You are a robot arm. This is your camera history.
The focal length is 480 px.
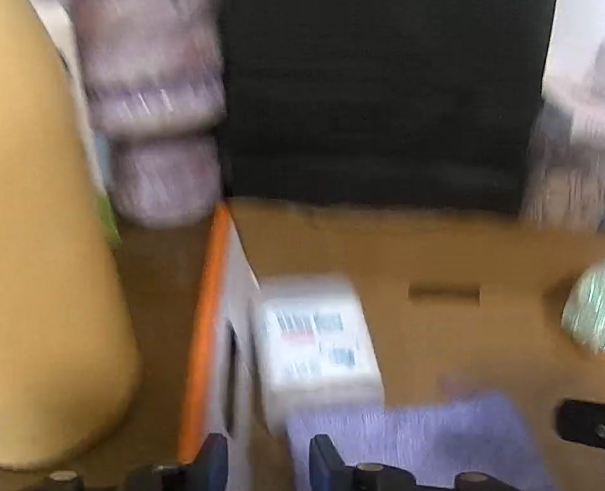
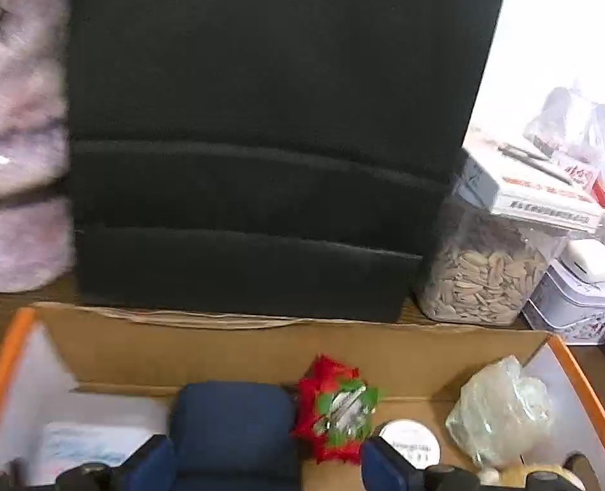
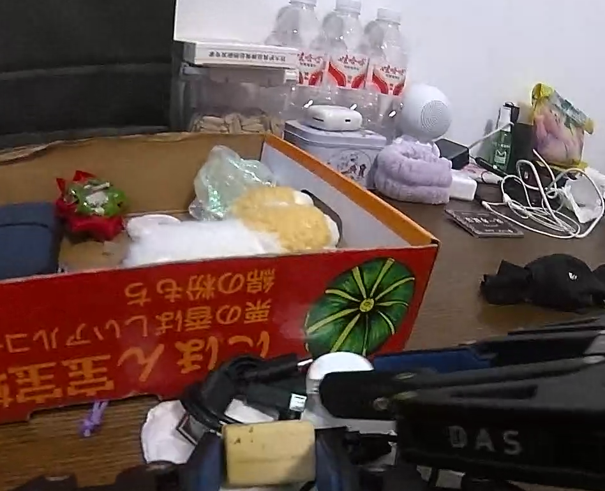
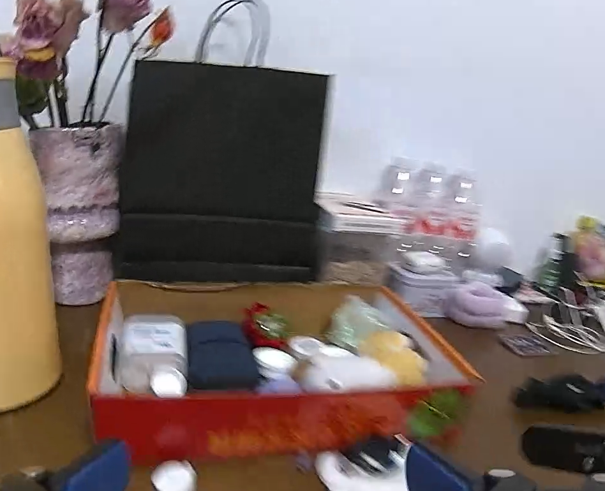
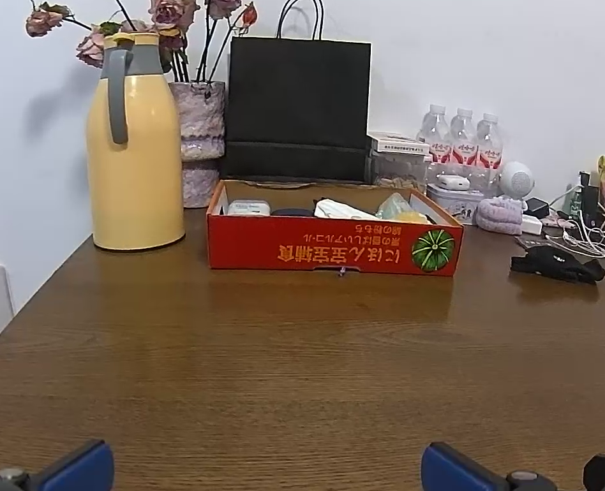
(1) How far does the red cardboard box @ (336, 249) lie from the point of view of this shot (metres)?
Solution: The depth is 0.587 m.
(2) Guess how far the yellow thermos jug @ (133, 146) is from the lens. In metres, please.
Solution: That's 0.596 m.
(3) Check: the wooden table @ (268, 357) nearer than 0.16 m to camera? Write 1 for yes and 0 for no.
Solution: 0
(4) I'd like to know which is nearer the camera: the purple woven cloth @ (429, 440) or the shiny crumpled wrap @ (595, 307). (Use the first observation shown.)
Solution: The purple woven cloth is closer to the camera.
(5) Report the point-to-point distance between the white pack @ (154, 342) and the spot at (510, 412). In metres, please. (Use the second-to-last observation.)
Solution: roughly 0.387 m
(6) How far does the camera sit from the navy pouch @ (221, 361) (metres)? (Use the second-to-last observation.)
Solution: Its depth is about 0.436 m.
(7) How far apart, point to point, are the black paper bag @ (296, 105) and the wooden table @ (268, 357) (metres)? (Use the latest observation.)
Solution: I'd say 0.551 m.
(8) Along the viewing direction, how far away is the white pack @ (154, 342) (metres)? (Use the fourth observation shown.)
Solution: Its depth is about 0.429 m.
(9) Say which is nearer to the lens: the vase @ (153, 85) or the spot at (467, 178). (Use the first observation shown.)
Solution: The vase @ (153, 85) is closest.
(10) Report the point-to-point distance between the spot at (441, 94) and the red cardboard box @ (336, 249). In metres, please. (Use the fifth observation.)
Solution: Looks like 0.544 m.
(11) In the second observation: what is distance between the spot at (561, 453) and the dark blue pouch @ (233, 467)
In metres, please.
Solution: 0.202 m
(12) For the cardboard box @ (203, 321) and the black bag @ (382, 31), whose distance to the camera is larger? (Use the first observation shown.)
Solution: Farther: the black bag
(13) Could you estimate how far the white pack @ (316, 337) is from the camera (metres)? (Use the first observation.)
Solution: 0.249 m.
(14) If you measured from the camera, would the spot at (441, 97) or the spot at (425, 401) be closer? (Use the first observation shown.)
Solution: The nearer one is the spot at (425, 401).
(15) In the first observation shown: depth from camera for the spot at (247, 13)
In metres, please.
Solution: The depth is 0.320 m.
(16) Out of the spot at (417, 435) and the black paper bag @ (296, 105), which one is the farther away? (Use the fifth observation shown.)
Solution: Looks like the black paper bag @ (296, 105).
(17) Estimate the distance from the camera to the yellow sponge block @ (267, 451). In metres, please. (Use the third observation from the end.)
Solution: Looks like 0.139 m.
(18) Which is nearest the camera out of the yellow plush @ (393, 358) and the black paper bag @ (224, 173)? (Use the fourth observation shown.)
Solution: The yellow plush is closest.
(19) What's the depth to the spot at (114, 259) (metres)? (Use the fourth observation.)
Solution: Roughly 0.602 m from the viewpoint.
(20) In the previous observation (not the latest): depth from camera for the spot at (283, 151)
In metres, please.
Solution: Somewhere near 0.595 m.
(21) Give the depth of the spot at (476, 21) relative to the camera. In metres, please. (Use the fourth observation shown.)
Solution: About 0.717 m from the camera.
